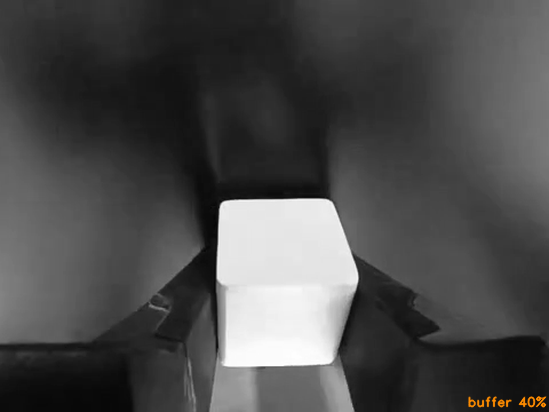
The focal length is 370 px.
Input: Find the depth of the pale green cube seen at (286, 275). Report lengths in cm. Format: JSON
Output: {"estimate_cm": 8.0}
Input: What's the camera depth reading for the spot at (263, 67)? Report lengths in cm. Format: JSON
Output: {"estimate_cm": 8.2}
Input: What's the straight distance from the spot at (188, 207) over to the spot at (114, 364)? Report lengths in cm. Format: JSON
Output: {"estimate_cm": 7.0}
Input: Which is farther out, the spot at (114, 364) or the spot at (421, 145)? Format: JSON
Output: {"estimate": "spot at (421, 145)"}
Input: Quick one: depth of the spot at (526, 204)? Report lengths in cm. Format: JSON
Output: {"estimate_cm": 11.5}
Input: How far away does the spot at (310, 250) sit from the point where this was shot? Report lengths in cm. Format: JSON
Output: {"estimate_cm": 8.6}
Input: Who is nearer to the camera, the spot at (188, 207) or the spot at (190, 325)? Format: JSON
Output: {"estimate": "spot at (190, 325)"}
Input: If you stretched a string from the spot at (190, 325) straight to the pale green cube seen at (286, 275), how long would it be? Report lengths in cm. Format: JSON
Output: {"estimate_cm": 2.4}
